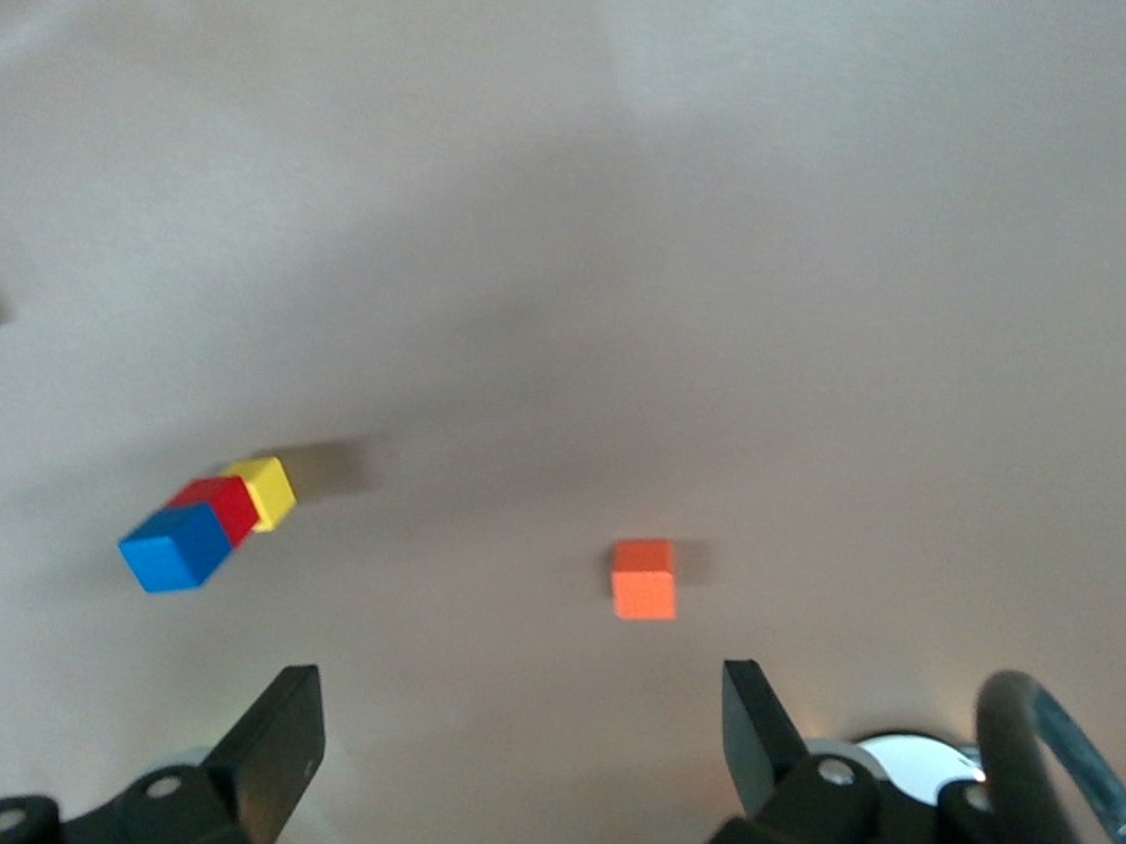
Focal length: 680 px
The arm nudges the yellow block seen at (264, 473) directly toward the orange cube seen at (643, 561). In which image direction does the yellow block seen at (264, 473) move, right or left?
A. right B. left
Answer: A.
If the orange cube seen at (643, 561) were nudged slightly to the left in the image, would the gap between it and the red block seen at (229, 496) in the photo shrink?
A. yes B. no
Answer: A.
